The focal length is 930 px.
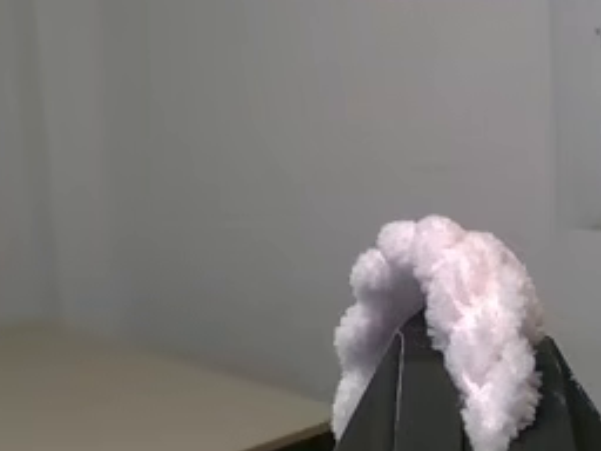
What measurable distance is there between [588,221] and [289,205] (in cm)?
65.9

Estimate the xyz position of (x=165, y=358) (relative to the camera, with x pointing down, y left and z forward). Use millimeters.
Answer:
(239, 240, 1682)

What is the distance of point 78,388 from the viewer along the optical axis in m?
1.533

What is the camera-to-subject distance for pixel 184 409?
1396 mm

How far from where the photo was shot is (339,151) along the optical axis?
1.743m

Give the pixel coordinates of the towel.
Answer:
(435, 280)

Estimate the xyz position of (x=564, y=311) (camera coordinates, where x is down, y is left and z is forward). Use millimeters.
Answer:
(135, -413, 1421)

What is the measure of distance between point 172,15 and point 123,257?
60.4 cm

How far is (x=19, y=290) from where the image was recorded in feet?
7.729

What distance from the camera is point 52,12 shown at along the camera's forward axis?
2.303m

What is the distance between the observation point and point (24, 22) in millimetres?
2319

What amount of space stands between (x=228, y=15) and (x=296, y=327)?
66.1 centimetres

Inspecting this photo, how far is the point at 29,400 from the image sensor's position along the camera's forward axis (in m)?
1.491

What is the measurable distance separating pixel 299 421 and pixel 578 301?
0.467 m

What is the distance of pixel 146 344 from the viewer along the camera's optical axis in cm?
226.1
